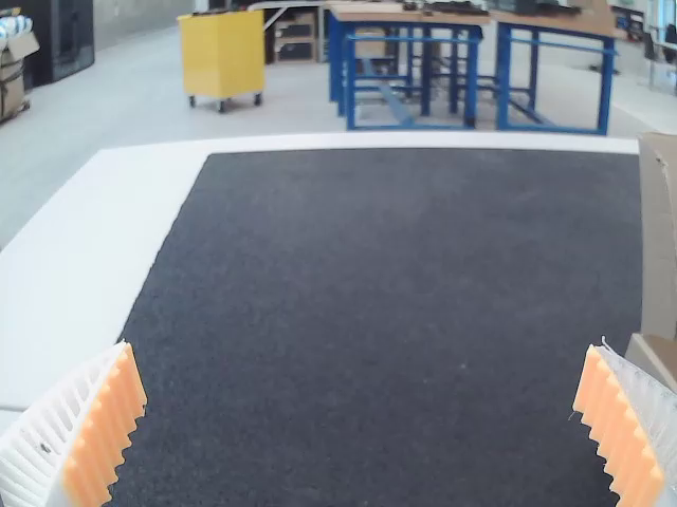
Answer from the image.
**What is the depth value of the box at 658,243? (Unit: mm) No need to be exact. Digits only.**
320

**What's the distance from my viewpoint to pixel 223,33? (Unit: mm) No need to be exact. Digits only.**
4328

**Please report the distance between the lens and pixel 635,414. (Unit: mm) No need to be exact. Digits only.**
98

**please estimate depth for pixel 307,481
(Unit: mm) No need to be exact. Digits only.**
339

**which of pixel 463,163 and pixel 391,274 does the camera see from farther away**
pixel 463,163

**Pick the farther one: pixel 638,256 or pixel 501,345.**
pixel 638,256

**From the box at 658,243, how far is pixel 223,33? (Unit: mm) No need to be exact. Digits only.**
4627

